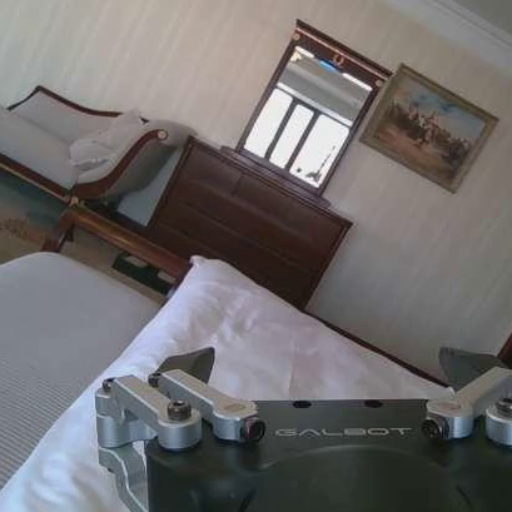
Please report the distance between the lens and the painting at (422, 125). 11.4 ft
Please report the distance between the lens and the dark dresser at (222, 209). 10.2 ft
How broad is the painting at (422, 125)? 2.6 ft
